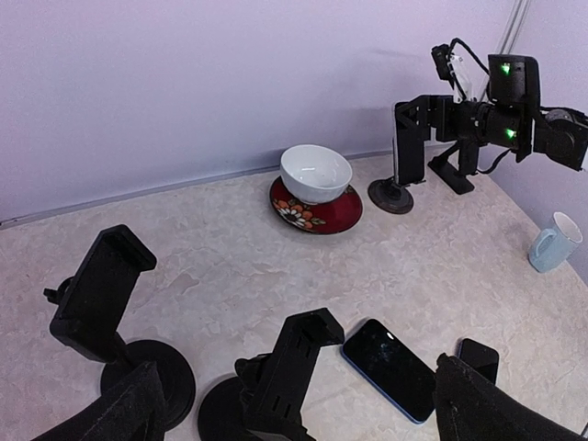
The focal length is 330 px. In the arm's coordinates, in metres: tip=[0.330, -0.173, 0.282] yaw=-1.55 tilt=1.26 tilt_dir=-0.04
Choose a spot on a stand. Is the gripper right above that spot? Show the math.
Stand: pixel (255, 404)
Spot straight below the gripper: (279, 413)
Error right in the image ~ -0.011 m
Error up in the image ~ 0.004 m
Image right, in the arm's axes = (cos(yaw), sin(yaw)) = (cos(-1.55), sin(-1.55)) = (0.021, -1.000)
Image up, in the arm's axes = (-sin(yaw), cos(yaw)) = (1.000, 0.021)
Move = error right * image right + error up * image up = -0.011 * (0.021, -1.000) + 0.004 * (1.000, 0.021) = (0.004, 0.011) m
Goal = tip + move = (0.330, -0.173) + (0.004, 0.011) = (0.334, -0.162) m
Length of the move = sqrt(0.004**2 + 0.011**2) = 0.012 m
Lined up (within 0.02 m)? 0.012 < 0.02, so yes
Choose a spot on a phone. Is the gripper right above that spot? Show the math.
Phone: pixel (374, 351)
Spot straight below the gripper: (279, 413)
Error right in the image ~ 0.145 m
Error up in the image ~ 0.123 m
Image right, in the arm's axes = (cos(yaw), sin(yaw)) = (cos(-1.55), sin(-1.55)) = (0.021, -1.000)
Image up, in the arm's axes = (-sin(yaw), cos(yaw)) = (1.000, 0.021)
Move = error right * image right + error up * image up = 0.145 * (0.021, -1.000) + 0.123 * (1.000, 0.021) = (0.126, -0.142) m
Goal = tip + move = (0.330, -0.173) + (0.126, -0.142) = (0.456, -0.315) m
Length of the move = sqrt(0.126**2 + (-0.142)**2) = 0.190 m
Lined up (within 0.02 m)? 0.190 >= 0.02, so no
